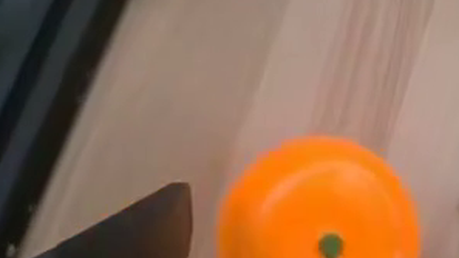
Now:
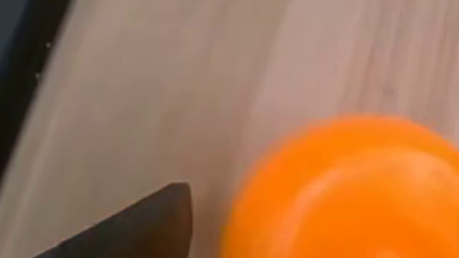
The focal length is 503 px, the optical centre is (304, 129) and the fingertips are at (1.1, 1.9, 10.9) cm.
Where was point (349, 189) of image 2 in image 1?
[304, 187]
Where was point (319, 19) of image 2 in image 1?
[293, 64]
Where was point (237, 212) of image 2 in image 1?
[228, 201]
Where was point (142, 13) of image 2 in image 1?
[161, 56]
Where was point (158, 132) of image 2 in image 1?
[171, 140]
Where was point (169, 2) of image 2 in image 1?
[181, 48]
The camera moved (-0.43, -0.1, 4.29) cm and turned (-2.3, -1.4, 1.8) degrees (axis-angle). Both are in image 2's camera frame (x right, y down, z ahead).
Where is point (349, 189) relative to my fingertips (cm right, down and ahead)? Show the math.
In image 1: (304, 187)
Lens distortion: small
With the camera's turn undone = (304, 187) rotated by (2.3, 1.4, -1.8) degrees = (318, 166)
Shift in x = 318 − 349 = -31 px
Pixels from centre = 318 − 304 = 14 px
Depth = (focal length × move right − pixels from centre × move ahead) ÷ shift = (503 × (-0.43) − 14 × 4.29) ÷ (-31) = (-216.29 − 60.06) ÷ (-31) = -276.35 ÷ (-31) = 8.9 cm
Right of the camera = (x − centre x) × depth ÷ focal length = (349 − 304) × 8.9 ÷ 503 = 0.8 cm
Down from the camera = (y − centre y) × depth ÷ focal length = (189 − 129) × 8.9 ÷ 503 = 1.1 cm
Offset = (right, down, depth) − fingertips = (0.8, 1.1, 8.9) − (1.1, 1.9, 10.9) = (-0.3, -0.8, -2.0) cm
Is that point where the fingertips would close? maybe
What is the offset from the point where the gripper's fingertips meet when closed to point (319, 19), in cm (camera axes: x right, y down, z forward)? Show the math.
In image 1: (293, 64)
Lens distortion: small
With the camera's turn undone = (293, 64) rotated by (2.3, 1.4, -1.8) degrees = (303, 44)
Shift in y = 44 − 19 = 25 px
Pixels from centre = 44 − 129 = -85 px
Depth = (focal length × move down − pixels from centre × move ahead) ÷ shift = (503 × (-0.1) − (-85) × 4.29) ÷ 25 = (-50.3 − (-364.65)) ÷ 25 = 314.35 ÷ 25 = 12.6 cm
Right of the camera = (x − centre x) × depth ÷ focal length = (319 − 304) × 12.6 ÷ 503 = 0.4 cm
Down from the camera = (y − centre y) × depth ÷ focal length = (19 − 129) × 12.6 ÷ 503 = -2.8 cm
Offset = (right, down, depth) − fingertips = (0.4, -2.8, 12.6) − (1.1, 1.9, 10.9) = (-0.7, -4.7, 1.7) cm
Is that point where the fingertips would close? no
